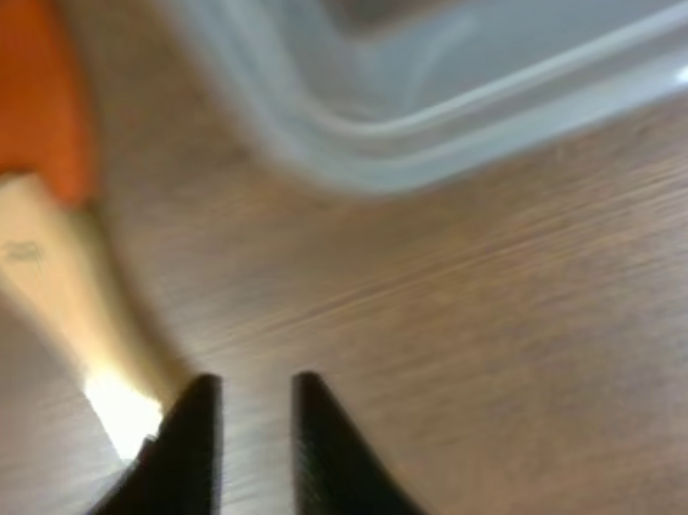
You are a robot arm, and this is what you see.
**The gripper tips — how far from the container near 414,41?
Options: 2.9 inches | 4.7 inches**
4.7 inches

